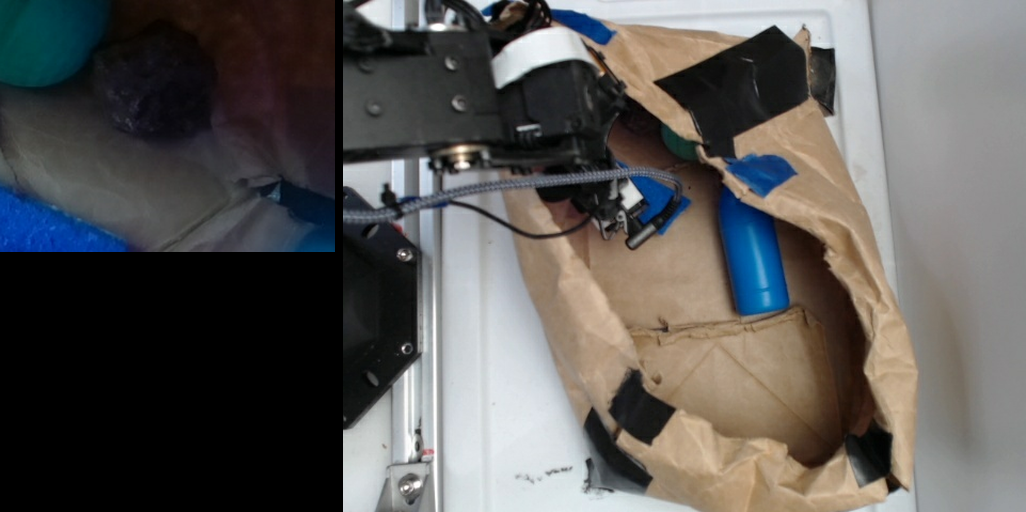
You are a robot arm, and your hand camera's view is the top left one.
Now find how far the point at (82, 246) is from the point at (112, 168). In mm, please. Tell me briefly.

The real-world distance between the point at (112, 168) and the point at (82, 246) is approximately 28 millimeters.

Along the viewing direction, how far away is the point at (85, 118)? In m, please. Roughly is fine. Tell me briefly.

The depth of the point at (85, 118) is 0.11 meters.

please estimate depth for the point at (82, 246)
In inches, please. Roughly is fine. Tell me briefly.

Seen from the camera, the point at (82, 246) lies at a depth of 3 inches.

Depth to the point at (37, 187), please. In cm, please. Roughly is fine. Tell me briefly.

From where the picture was taken, the point at (37, 187) is about 11 centimeters away.

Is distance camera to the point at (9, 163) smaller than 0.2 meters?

yes

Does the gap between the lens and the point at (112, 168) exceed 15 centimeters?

no

